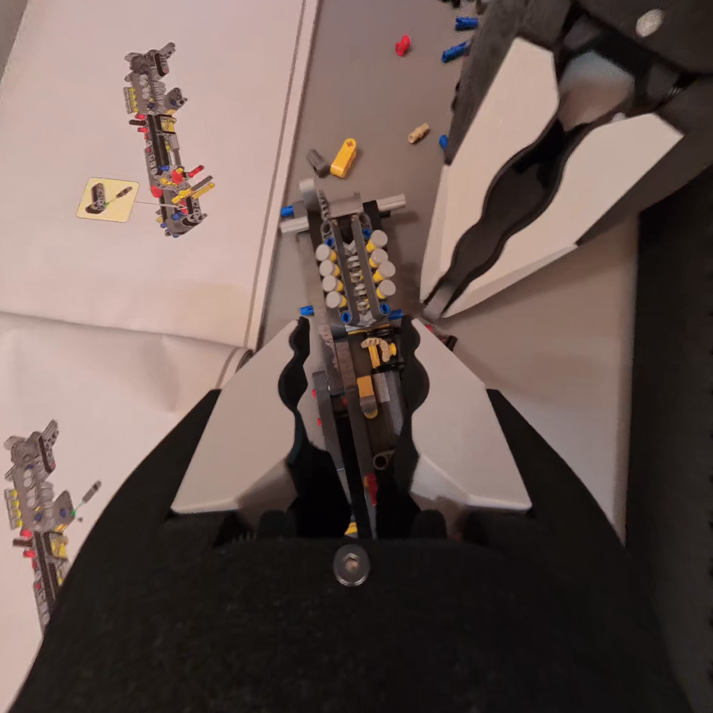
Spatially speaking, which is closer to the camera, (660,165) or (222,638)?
(222,638)

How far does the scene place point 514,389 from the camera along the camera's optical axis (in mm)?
173

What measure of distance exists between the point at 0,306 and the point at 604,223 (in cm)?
30.5

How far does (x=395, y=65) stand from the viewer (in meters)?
0.20

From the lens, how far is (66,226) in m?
0.18

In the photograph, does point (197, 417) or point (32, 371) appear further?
point (32, 371)

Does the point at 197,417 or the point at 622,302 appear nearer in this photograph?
the point at 197,417

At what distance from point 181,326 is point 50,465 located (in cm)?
9.4

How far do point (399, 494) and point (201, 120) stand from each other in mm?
257

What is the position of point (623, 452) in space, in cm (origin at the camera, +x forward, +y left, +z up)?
(16.8, -15.0, -5.4)

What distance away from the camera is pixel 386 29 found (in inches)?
8.19

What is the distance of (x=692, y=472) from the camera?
0.15 m

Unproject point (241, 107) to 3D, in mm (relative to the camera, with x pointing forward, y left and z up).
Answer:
(195, 75, 162)

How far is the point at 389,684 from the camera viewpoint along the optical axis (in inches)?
1.51

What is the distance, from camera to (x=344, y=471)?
15.8 cm

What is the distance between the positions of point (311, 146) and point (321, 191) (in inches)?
2.31

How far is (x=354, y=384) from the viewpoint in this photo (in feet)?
0.54
